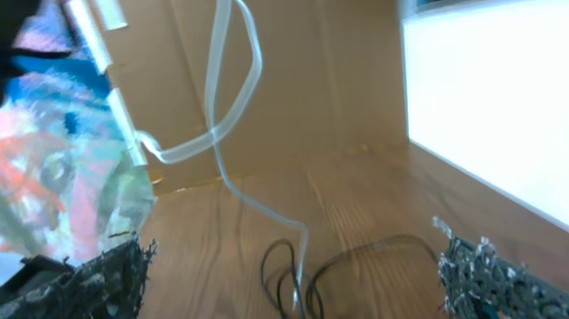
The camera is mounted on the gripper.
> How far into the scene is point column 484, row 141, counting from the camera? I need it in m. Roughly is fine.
0.63m
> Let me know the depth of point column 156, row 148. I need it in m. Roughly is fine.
0.89m
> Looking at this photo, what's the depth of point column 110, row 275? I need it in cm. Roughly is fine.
8cm
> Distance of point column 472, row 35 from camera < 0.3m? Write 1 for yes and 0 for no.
0
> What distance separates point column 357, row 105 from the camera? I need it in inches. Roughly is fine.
36in
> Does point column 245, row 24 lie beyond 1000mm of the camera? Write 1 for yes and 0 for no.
0
